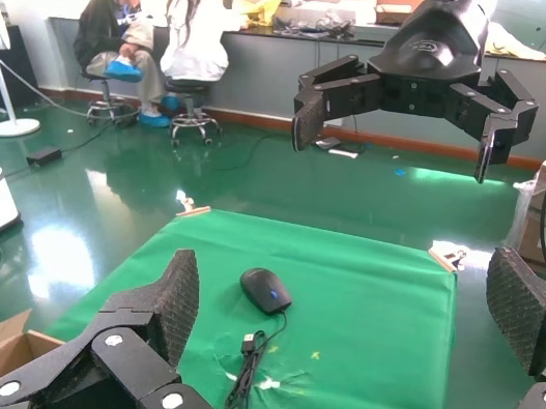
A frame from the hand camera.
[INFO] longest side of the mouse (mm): 88
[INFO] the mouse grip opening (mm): 57
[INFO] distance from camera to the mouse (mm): 732
